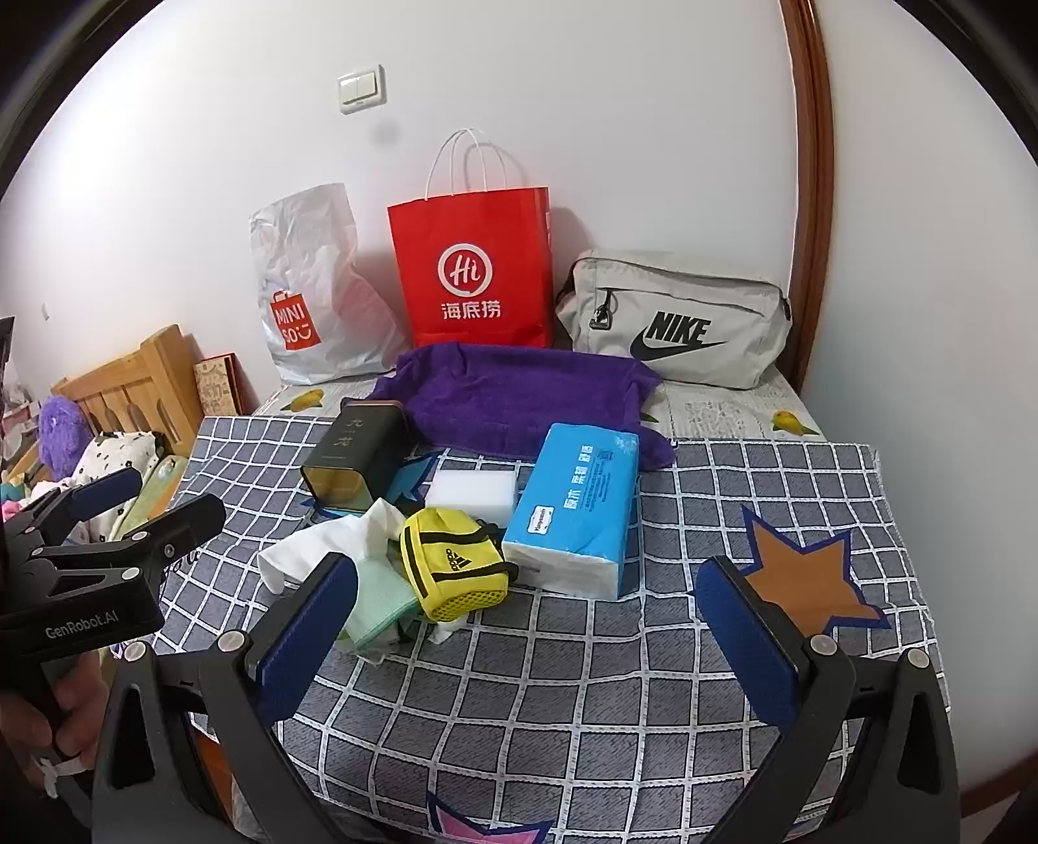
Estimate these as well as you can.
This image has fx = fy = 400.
Q: Does the blue tissue pack fit in 4.7 cm of space side to side?
A: No
Q: Can you tell me whether the blue tissue pack or the grey Nike bag is closer to the camera?
A: Closer: the blue tissue pack
Q: The yellow pouch — depth? Measure in cm.
A: The depth is 28.4 cm.
Q: Estimate the camera's range to the purple towel. Measure in cm.
A: The purple towel sits about 53.8 cm away.
